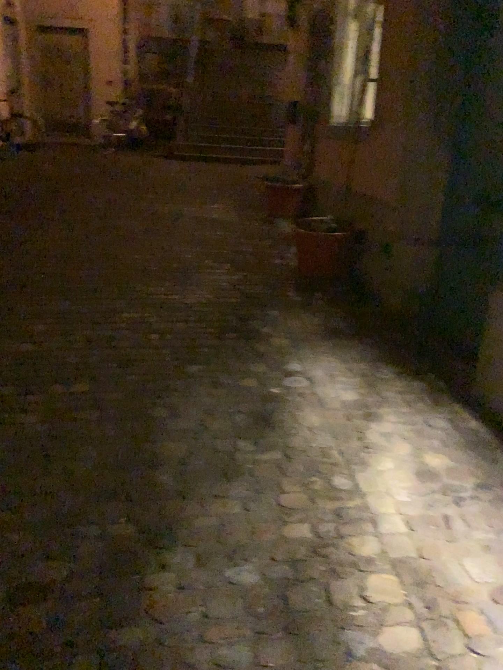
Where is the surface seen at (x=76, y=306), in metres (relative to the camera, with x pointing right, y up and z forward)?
(-1.12, 0.14, 3.58)

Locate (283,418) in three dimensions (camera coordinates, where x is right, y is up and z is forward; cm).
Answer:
(14, -40, 244)

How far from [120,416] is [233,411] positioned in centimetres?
49

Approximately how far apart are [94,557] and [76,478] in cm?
40

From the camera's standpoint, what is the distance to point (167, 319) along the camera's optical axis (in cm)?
343

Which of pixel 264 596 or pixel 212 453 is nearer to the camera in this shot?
pixel 264 596

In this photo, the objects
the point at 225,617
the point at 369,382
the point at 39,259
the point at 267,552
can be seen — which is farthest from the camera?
the point at 39,259

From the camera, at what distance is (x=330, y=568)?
5.49ft

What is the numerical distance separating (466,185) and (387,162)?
0.74 metres

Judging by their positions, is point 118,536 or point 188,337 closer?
point 118,536

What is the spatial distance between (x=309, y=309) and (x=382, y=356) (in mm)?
773

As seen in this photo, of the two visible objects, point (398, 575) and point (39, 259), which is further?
point (39, 259)

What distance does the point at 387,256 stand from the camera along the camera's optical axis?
3.65 metres

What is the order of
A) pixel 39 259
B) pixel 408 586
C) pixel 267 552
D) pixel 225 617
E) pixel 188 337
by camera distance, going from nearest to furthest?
pixel 225 617 < pixel 408 586 < pixel 267 552 < pixel 188 337 < pixel 39 259

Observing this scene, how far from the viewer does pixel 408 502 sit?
194 centimetres

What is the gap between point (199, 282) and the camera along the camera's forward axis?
13.4 ft

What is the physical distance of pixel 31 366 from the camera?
280 centimetres

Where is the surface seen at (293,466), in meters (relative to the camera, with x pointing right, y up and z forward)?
(0.16, -0.53, 2.13)

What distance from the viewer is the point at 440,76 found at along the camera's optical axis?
324 cm

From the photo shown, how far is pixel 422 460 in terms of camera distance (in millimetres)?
2168

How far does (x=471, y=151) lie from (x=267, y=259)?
2.03 meters

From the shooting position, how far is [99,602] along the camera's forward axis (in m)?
1.55

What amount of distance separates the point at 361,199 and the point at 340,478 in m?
2.70
